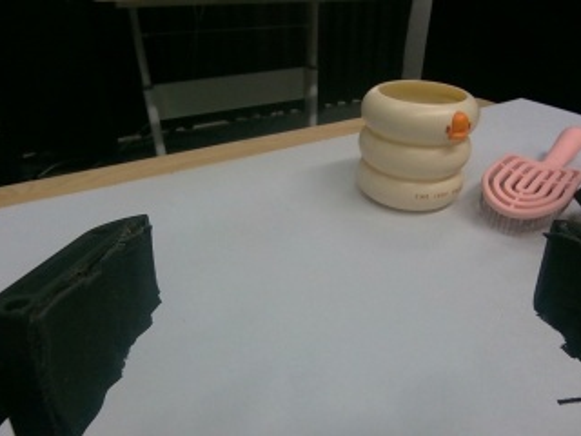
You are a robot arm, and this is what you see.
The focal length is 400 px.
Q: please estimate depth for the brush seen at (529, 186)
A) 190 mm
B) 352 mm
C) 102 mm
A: B
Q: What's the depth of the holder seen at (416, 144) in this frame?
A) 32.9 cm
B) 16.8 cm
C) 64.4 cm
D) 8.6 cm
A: A
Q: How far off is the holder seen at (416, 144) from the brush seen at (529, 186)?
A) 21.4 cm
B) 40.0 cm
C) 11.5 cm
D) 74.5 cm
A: C
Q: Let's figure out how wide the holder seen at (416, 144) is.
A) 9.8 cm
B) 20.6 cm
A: A
